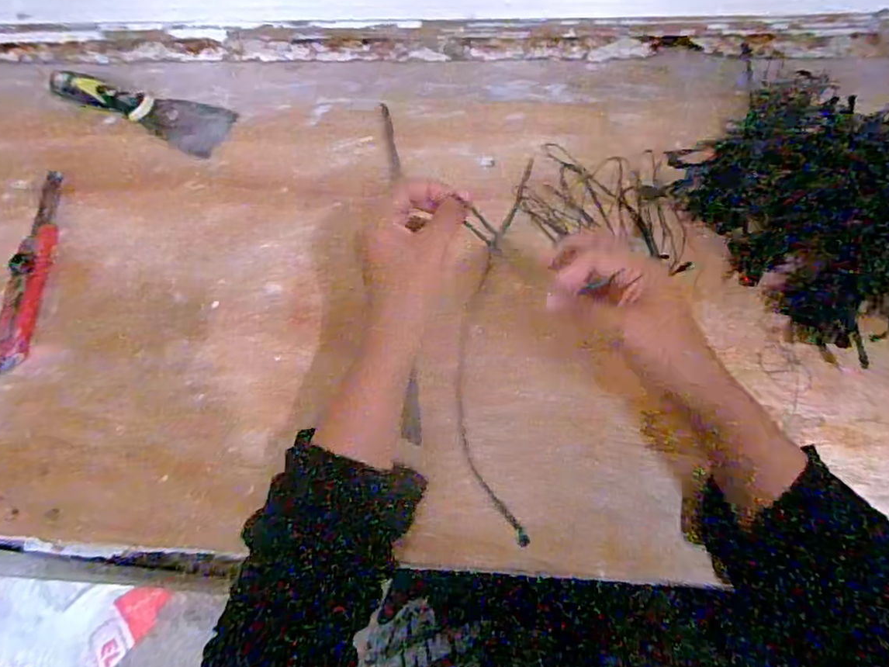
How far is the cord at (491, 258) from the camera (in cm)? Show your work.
Edge pixels: (527, 159), (525, 548)
Physical span parallel to the image plane ≈ 30.3 cm
Span in the image = √((527 − 525)² + (548 − 159)²) = 389 px
Focal length ≈ 590 px
Depth = focal length × physical span ÷ span in the image = 590 × 30.3 ÷ 389 = 46.0 cm
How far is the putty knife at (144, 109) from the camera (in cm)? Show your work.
Edge pixels: (49, 88), (230, 131)
Physical span parallel to the image plane ≈ 18.0 cm
Span in the image = √((230 − 49)² + (131 − 88)²) = 186 px
Depth = focal length × physical span ÷ span in the image = 590 × 18.0 ÷ 186 = 57.1 cm
